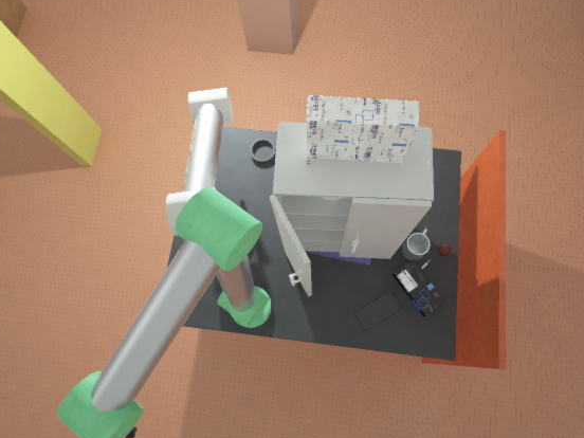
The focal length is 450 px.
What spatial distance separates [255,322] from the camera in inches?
57.36

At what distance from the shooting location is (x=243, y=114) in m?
2.633

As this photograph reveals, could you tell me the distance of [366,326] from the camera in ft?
4.794

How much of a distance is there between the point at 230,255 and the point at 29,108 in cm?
174.9

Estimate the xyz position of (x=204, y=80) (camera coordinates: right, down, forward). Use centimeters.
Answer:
(-52.3, -82.8, 271.2)

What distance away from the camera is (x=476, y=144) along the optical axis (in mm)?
2510

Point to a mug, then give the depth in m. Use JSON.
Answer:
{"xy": [416, 245], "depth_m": 1.535}

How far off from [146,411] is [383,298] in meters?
1.399

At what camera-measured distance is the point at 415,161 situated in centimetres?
101.5

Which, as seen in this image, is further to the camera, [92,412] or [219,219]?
[92,412]

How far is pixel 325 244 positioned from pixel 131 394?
86.3 centimetres

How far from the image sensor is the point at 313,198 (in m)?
1.150

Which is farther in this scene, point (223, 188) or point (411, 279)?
point (223, 188)

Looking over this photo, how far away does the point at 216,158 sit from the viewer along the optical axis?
3.601 ft

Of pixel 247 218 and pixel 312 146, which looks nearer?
pixel 247 218

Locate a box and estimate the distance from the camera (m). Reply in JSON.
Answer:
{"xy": [360, 128], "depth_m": 0.878}

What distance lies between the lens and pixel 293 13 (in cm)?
255.0

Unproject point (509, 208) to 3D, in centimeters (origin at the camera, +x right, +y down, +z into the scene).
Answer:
(117.6, -5.4, 239.2)

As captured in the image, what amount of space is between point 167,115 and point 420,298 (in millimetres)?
1877
